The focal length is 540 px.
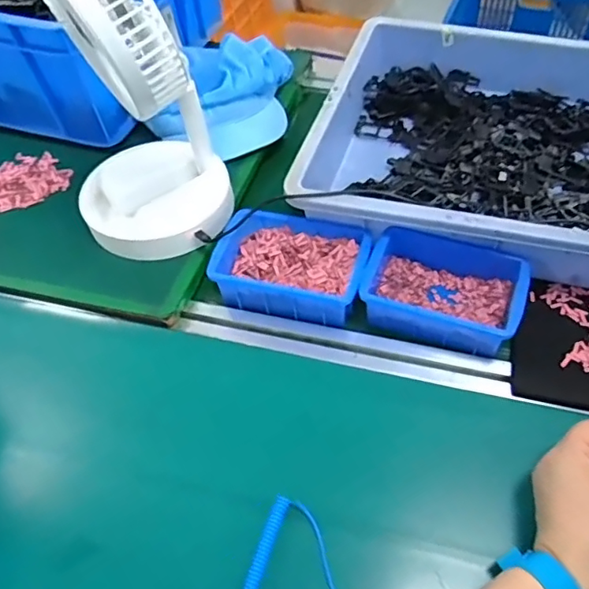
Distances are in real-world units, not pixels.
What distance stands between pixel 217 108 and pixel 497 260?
370 millimetres

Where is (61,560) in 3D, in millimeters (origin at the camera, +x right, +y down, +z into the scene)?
(-182, 211, 431)

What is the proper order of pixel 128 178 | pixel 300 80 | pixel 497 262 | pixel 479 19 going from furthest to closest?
pixel 479 19, pixel 300 80, pixel 128 178, pixel 497 262

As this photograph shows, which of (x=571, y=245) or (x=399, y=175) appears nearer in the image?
(x=571, y=245)

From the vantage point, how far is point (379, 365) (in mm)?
509

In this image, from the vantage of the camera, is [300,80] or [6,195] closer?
[6,195]

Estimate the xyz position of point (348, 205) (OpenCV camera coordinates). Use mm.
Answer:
(55, -86, 537)

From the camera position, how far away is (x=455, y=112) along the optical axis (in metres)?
0.678

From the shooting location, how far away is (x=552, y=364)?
1.543 ft

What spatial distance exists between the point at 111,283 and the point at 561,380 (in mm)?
451

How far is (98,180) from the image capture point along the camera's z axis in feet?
2.125

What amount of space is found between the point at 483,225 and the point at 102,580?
1.444ft

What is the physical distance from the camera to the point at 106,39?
1.379 feet

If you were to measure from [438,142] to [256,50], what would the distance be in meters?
0.249

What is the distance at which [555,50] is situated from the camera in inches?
27.75

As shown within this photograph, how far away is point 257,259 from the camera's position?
1.866 feet

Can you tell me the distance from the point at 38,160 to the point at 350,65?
394mm

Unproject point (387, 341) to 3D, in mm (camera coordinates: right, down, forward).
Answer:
(92, 46, 517)

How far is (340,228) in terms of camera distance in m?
0.563

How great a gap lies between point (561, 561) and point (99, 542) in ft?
1.149

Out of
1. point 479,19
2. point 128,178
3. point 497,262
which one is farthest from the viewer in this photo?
point 479,19

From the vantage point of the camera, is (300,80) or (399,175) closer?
(399,175)

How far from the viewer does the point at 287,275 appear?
0.557m
